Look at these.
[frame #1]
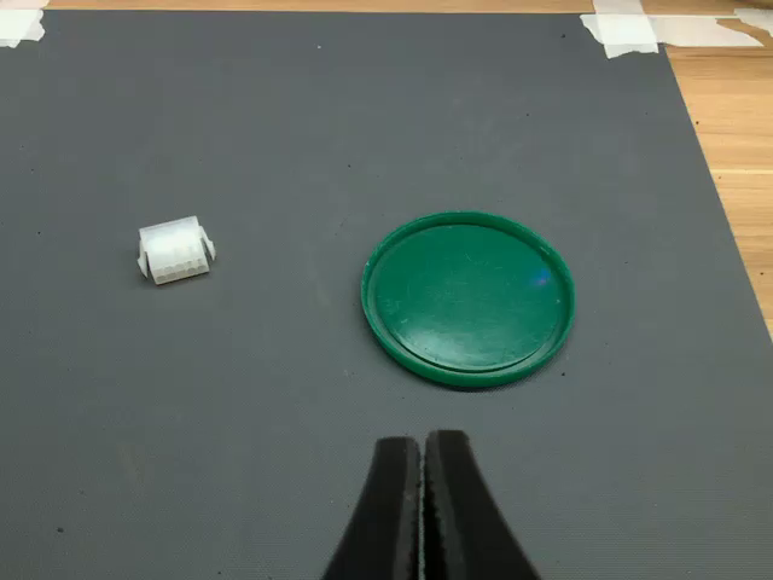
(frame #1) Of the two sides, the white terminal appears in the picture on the left.
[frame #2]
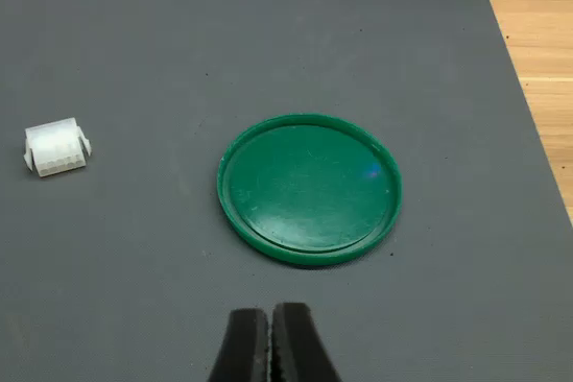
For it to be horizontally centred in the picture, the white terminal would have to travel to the right.
